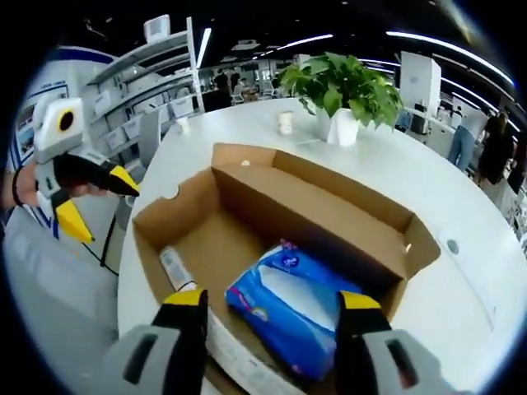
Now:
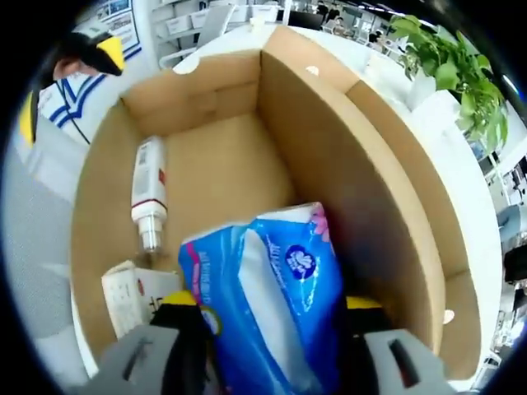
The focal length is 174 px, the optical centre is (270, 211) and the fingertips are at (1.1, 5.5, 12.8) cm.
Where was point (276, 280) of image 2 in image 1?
[286, 273]
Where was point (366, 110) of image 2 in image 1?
[290, 170]
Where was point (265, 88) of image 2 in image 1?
[224, 188]
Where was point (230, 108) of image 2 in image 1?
[207, 209]
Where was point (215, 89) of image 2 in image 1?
[194, 200]
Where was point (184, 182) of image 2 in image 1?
[202, 266]
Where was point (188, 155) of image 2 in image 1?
[195, 249]
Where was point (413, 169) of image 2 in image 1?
[338, 189]
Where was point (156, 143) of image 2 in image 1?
[172, 249]
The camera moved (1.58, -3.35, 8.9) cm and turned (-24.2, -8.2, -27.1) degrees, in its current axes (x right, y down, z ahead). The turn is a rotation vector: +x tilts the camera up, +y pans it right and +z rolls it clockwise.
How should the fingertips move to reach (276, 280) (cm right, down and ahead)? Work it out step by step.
Match in image 1: (286, 273)
Lens distortion: small
With the camera's turn undone = (286, 273) rotated by (24.2, 8.2, 27.1) degrees = (297, 206)
Shift in y = 206 - 280 = -74 px
Pixels from centre = 206 - 211 = -5 px
Depth = (focal length * move down - pixels from centre * move ahead) / shift = (174 * (-3.35) - (-5) * 8.9) / (-74) = (-582.9 - (-44.5)) / (-74) = -538.4 / (-74) = 7.3 cm
Right of the camera ~ 0.3 cm
Down from the camera ~ 3.1 cm
From the fingertips = (right, down, depth) - fingertips = (0.3, 3.1, 7.3) - (1.1, 5.5, 12.8) = (-0.8, -2.4, -5.5) cm
Between the fingers? no
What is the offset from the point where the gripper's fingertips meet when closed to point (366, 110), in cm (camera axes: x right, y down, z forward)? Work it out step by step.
Match in image 1: (290, 170)
Lens distortion: too large to triangulate
Estimated depth ~ 18.1 cm
Right of the camera ~ 13.2 cm
Down from the camera ~ -13.8 cm
From the fingertips = (right, down, depth) - fingertips = (13.2, -13.8, 18.1) - (1.1, 5.5, 12.8) = (12.1, -19.3, 5.3) cm
Between the fingers? no
